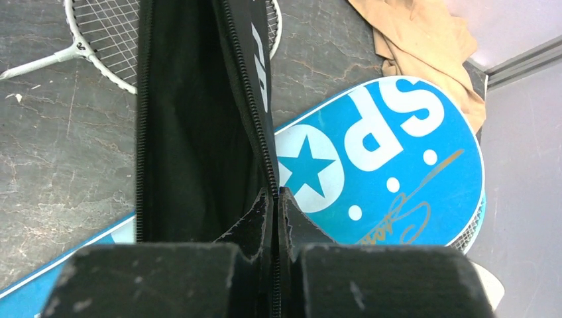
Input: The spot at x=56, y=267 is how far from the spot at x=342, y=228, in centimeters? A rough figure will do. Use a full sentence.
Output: The spot at x=342, y=228 and the spot at x=56, y=267 sit about 28 cm from each other.
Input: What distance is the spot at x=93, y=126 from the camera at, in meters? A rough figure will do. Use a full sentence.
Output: The range from the camera to the spot at x=93, y=126 is 0.29 m.
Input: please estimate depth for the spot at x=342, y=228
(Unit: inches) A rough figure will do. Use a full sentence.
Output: The spot at x=342, y=228 sits 13 in from the camera.
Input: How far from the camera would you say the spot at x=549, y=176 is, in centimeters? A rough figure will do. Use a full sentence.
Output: Looking through the camera, the spot at x=549, y=176 is about 41 cm away.
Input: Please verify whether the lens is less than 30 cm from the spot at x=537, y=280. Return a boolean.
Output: false
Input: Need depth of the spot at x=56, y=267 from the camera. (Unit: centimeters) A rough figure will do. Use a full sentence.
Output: The range from the camera to the spot at x=56, y=267 is 25 cm.
